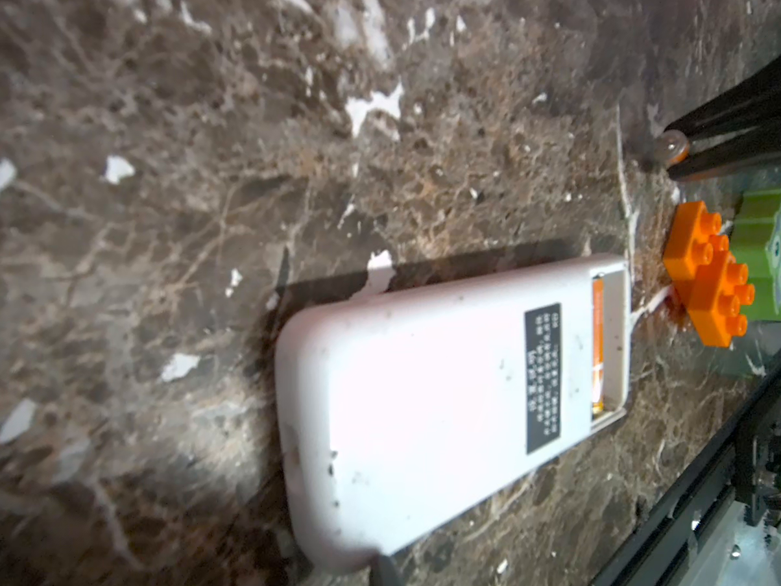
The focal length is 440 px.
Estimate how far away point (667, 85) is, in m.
0.197
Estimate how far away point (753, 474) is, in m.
0.287
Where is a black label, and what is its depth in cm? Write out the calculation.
Position in the image: (543, 320)
Opposite edges: (542, 308), (544, 445)
Size in pixels = √((544 − 542)² + (445 − 308)²) = 137 px
Physical size ≈ 3.6 cm
Depth = focal length × physical size ÷ size in pixels = 440 × 3.6 ÷ 137 = 11.6 cm
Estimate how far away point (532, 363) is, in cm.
11.6
